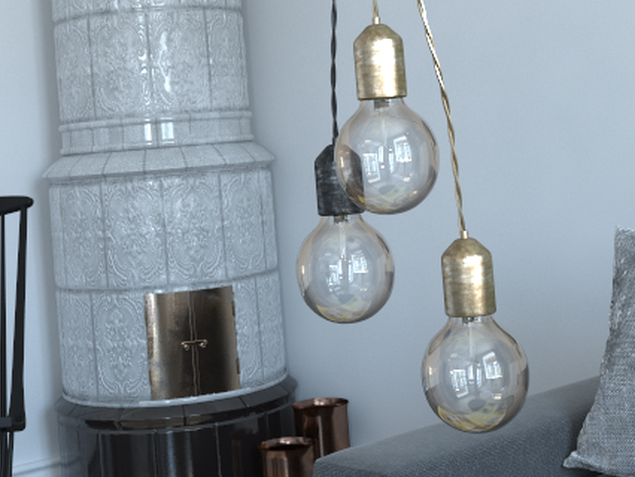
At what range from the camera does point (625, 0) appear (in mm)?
3221

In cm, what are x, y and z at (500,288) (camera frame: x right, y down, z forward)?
(50, 13, 363)

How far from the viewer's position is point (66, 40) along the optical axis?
13.1 feet

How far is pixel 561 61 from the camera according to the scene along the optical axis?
133 inches

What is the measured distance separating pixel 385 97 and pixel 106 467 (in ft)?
10.5

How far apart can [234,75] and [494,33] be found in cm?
89

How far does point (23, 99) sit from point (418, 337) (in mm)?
1503

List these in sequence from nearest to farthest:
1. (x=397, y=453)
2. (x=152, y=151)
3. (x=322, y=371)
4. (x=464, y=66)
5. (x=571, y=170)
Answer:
(x=397, y=453)
(x=571, y=170)
(x=464, y=66)
(x=152, y=151)
(x=322, y=371)

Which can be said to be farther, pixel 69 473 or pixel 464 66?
pixel 69 473

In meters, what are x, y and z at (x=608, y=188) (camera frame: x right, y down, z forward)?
(0.73, -0.13, 3.32)

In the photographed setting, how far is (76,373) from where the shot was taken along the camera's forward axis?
4.01m

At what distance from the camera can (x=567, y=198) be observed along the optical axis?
342 centimetres

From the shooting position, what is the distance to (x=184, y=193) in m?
3.86

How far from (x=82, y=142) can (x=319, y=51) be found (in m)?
0.78

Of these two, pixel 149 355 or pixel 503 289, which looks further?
pixel 149 355

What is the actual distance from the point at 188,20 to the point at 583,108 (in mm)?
1245

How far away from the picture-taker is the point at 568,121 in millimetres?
3392

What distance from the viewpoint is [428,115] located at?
3.75 metres

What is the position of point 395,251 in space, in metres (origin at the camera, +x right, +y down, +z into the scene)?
(0.23, 0.03, 3.91)

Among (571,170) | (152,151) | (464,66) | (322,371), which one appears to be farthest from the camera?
(322,371)

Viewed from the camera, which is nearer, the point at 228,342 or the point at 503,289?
the point at 503,289

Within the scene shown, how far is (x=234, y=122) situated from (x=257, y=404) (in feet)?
2.80

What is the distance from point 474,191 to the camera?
3.66 metres
